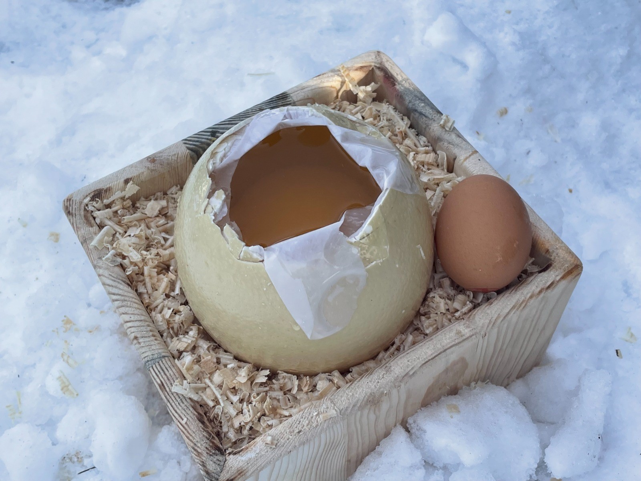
Can the hand, opened 10 cm, get around the brown chicken egg? -> yes
Is the white egg membrane more than 20 cm wide, edge to edge? -> no
How wide is the cracked ostrich eggshell at (261, 305) from the gripper's point of view? In centimetres, please. Number only. -> 12.9
